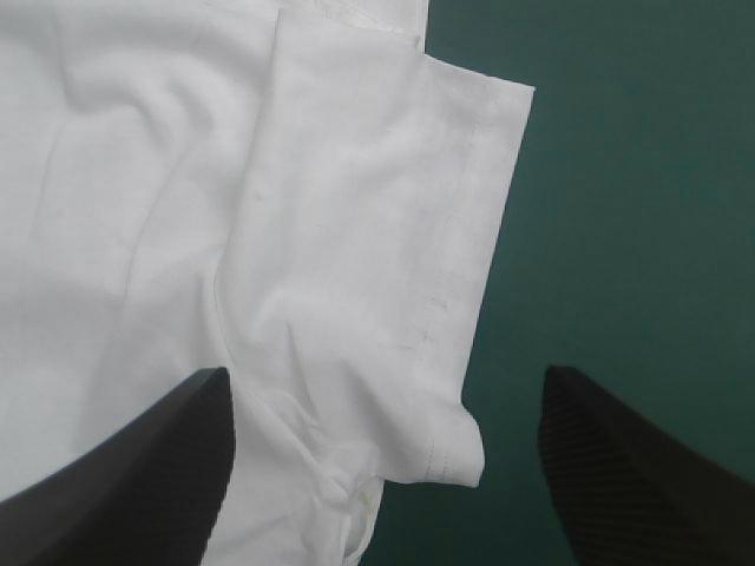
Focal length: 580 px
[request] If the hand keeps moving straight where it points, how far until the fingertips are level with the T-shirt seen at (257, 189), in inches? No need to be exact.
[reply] 6 inches
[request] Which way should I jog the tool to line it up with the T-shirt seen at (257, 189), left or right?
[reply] left
